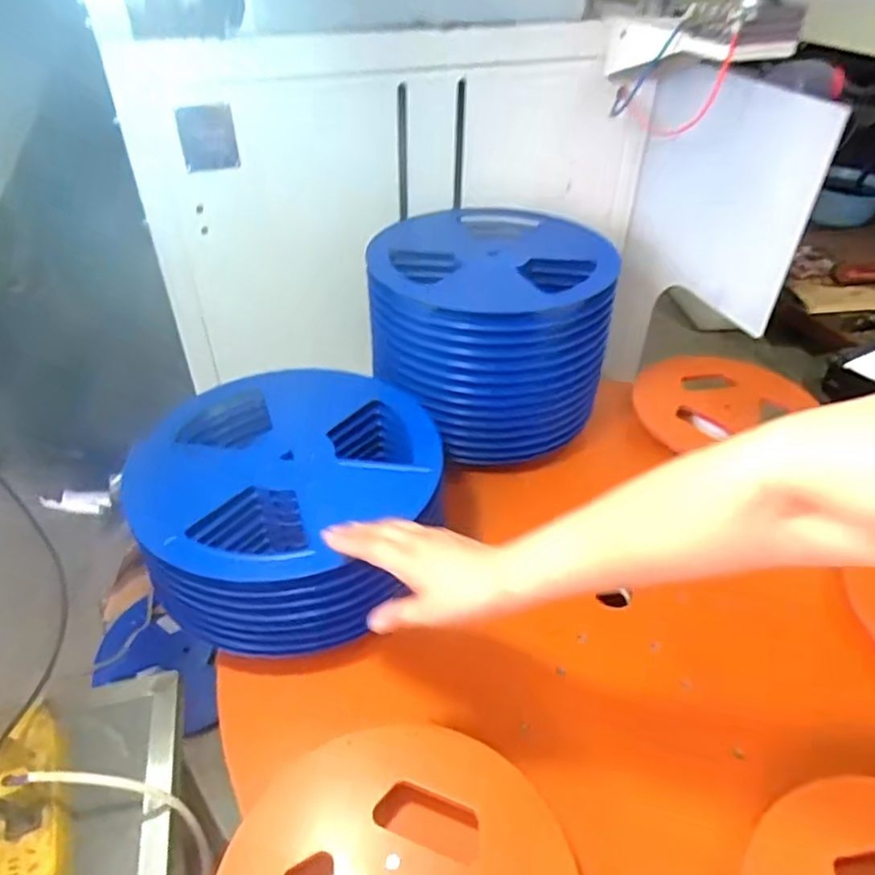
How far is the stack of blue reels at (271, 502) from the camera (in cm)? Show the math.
Edges: (118, 500), (442, 502)
Physical size ≈ 35.8 cm
Size in the image = √((442 - 118)² + (502 - 500)²) = 324 px
Focal length ≈ 640 px
Depth = focal length · physical size / size in the image = 640 · 35.8 / 324 = 70.7 cm
